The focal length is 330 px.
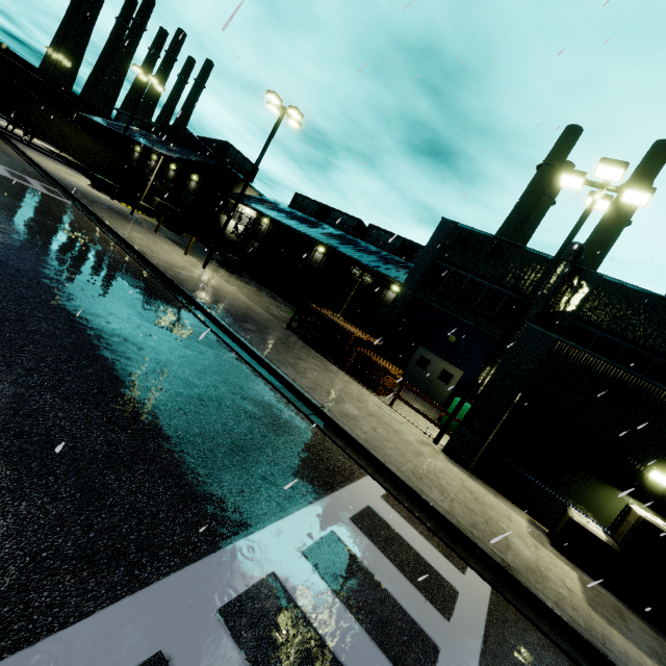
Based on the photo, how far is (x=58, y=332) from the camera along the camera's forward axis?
5.99 metres

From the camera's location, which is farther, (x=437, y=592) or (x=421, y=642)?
(x=437, y=592)

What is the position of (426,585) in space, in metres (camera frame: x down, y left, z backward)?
(3.84, -1.42, -5.06)

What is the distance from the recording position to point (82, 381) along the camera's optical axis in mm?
5129

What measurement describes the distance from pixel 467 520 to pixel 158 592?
21.2ft

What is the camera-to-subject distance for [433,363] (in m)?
19.9

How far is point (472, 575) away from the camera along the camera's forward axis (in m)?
5.96

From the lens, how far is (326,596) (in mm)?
3941

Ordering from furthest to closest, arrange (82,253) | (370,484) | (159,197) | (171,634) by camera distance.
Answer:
1. (159,197)
2. (82,253)
3. (370,484)
4. (171,634)

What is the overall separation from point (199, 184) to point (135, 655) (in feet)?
134

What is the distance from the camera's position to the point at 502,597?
19.1 ft

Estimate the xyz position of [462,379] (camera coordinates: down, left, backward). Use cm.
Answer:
(262, -733, -1884)

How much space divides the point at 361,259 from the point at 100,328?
20659 mm

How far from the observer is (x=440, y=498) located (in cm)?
757

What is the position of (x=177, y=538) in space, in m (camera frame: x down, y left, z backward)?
(2.23, 1.69, -3.61)

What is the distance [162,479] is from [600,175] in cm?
1324

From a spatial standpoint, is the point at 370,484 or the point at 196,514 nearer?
the point at 196,514

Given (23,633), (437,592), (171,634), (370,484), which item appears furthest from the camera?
(370,484)

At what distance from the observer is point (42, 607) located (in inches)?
99.4

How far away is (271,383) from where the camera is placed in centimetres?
911

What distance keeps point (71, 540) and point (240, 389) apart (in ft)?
15.9

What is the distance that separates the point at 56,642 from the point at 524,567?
7.69 meters

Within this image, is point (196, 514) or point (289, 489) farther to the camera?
point (289, 489)
